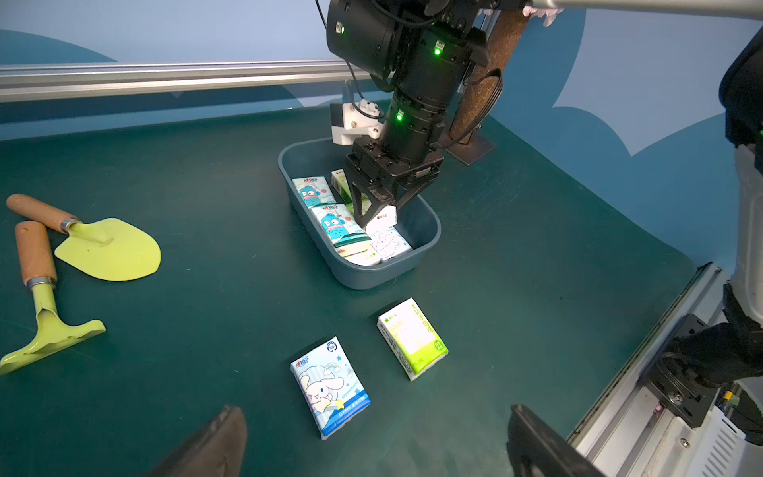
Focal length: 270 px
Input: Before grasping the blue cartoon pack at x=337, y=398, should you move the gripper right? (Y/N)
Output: N
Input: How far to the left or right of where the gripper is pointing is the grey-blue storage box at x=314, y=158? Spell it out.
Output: left: ten centimetres
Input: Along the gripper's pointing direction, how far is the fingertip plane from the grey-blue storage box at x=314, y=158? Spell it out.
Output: thirty-eight centimetres
